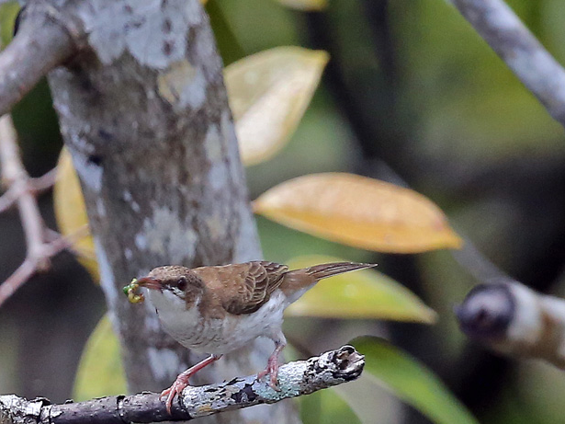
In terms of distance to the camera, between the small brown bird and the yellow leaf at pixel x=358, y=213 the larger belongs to the yellow leaf.
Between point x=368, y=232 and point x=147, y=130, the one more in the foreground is point x=147, y=130.
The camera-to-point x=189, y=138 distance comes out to 59.0 cm.
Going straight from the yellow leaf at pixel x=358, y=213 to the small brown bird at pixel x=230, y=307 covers 19.1 cm.
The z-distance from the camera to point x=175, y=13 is 57.8 cm.
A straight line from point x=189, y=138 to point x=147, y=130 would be 2.3 cm long.
